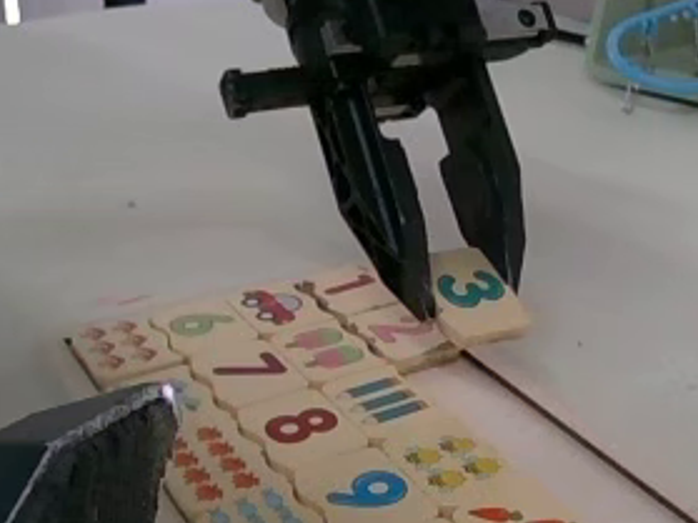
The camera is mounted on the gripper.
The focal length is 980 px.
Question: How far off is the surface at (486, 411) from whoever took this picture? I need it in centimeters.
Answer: 29.2

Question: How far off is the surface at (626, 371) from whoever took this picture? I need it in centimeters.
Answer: 31.4

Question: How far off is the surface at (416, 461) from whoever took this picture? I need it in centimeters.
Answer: 26.5

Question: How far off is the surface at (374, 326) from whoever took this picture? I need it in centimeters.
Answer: 33.4

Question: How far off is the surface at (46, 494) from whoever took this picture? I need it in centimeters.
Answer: 7.3

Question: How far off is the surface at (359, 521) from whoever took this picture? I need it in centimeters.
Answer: 24.2

